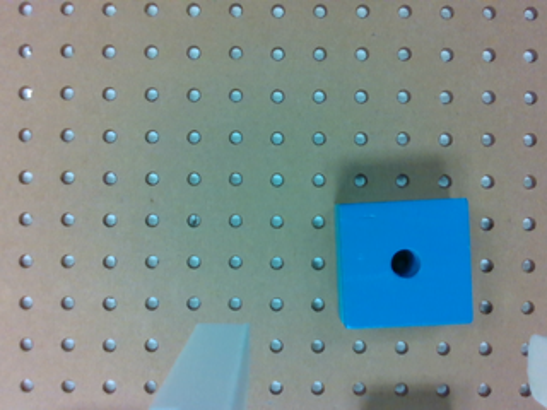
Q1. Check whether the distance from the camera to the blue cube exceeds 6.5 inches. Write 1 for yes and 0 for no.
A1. 1

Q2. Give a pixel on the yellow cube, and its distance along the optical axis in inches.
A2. No yellow cube in view, so I can't say.

